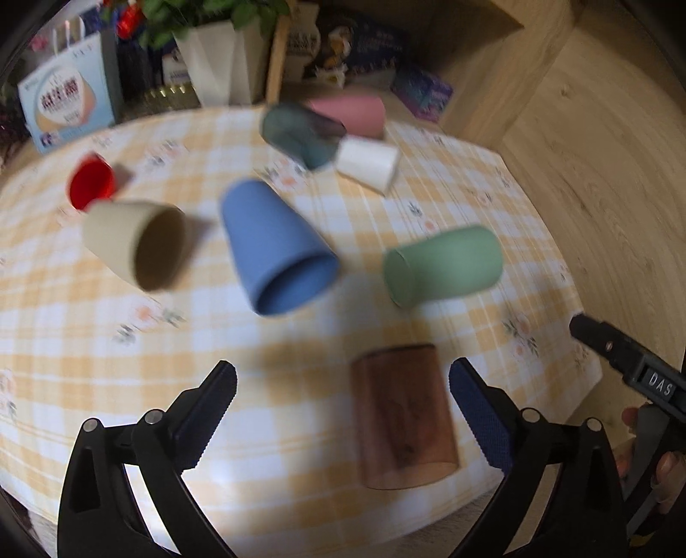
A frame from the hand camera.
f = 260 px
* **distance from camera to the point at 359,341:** 8.7 in
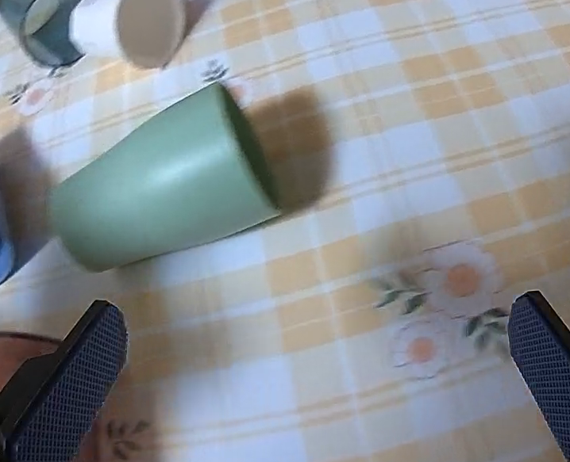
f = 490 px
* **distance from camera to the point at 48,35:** 12.9 in
